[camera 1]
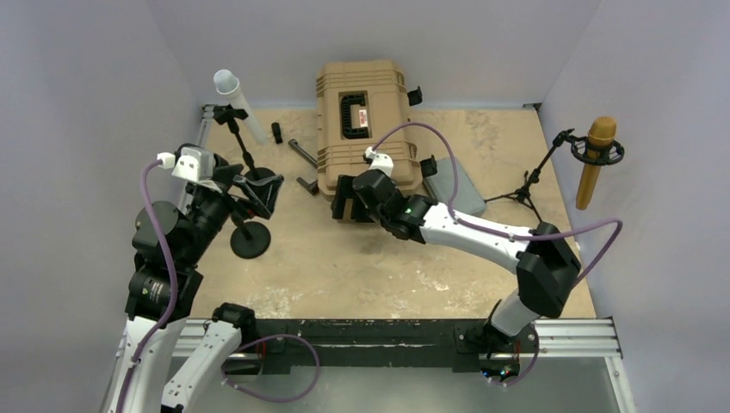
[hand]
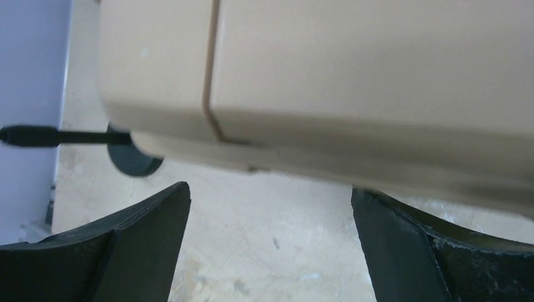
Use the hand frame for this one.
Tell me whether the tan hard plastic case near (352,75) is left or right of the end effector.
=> right
